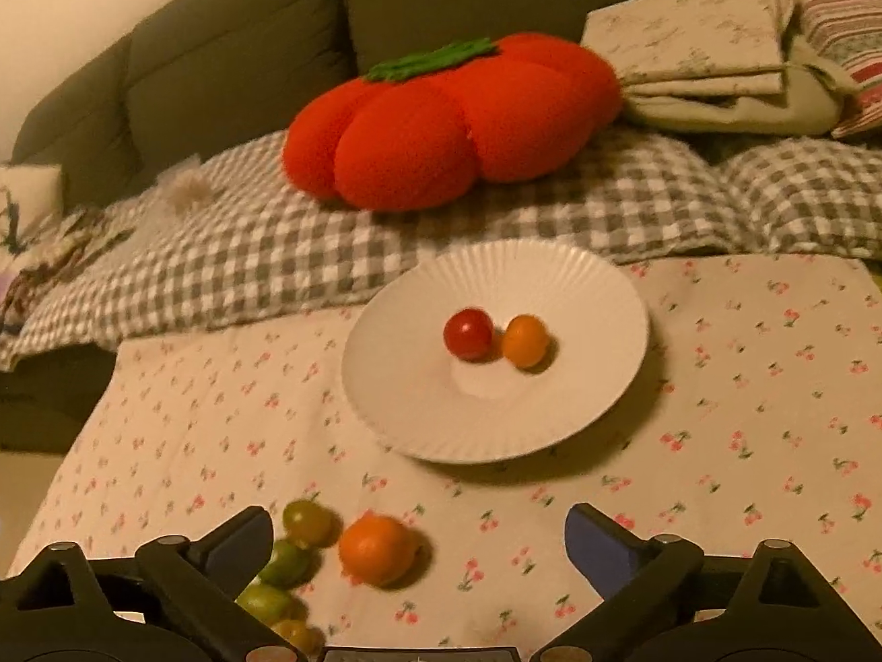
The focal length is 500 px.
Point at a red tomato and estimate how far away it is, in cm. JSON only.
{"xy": [470, 331], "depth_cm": 35.3}
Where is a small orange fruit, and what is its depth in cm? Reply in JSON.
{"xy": [526, 340], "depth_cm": 32.8}
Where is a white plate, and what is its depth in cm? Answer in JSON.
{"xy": [428, 403], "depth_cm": 33.9}
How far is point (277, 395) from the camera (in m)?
0.413
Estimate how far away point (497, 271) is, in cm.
39.3
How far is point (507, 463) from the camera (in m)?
0.303
